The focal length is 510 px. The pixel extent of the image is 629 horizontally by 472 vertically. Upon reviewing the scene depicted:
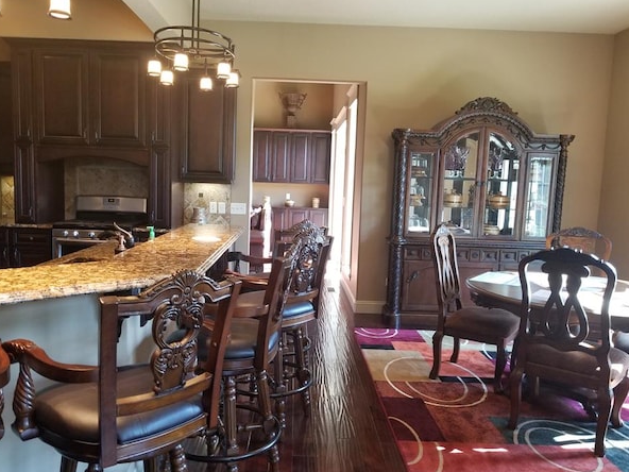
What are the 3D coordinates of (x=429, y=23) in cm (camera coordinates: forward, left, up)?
(512, -115, 211)

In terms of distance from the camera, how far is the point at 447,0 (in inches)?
177

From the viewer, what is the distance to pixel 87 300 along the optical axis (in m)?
1.89

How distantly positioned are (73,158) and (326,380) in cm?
370

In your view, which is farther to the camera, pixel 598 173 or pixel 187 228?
pixel 598 173

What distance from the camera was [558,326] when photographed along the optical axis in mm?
2729

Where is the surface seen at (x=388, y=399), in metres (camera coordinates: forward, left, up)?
(3.26, -0.47, -1.05)

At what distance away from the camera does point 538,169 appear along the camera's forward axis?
5.01 m

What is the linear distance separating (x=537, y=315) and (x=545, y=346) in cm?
17

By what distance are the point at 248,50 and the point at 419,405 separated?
3.76m

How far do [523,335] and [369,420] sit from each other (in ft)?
3.29

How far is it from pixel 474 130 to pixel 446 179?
52 cm

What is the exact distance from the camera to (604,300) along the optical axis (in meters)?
2.56

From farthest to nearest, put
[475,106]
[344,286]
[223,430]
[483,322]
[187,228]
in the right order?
[344,286]
[475,106]
[187,228]
[483,322]
[223,430]

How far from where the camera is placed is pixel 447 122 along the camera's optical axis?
4823mm

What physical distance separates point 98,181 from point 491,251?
4.14 m

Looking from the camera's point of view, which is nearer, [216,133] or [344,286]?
[216,133]

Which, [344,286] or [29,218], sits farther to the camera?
[344,286]

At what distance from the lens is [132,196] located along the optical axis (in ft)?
17.9

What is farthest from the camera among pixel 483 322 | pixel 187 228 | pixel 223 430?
pixel 187 228

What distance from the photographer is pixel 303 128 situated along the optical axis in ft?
31.1

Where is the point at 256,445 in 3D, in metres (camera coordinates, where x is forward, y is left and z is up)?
(2.62, 0.30, -1.08)

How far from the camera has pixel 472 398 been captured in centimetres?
333
